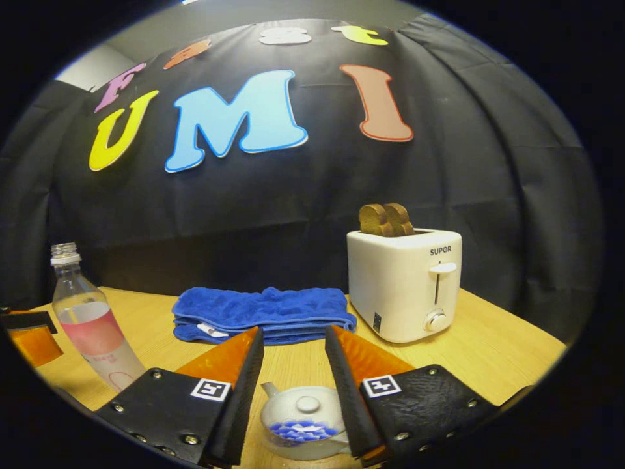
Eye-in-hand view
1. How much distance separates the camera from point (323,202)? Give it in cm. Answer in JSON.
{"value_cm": 43.4}
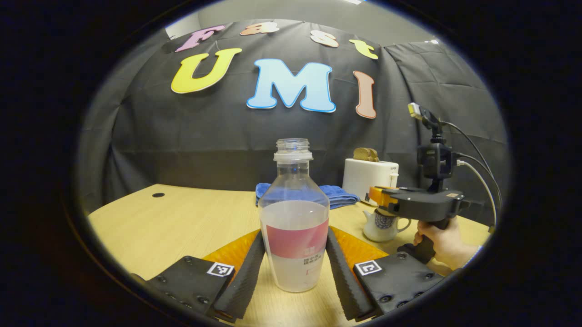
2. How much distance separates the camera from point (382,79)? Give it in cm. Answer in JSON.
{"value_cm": 60.6}
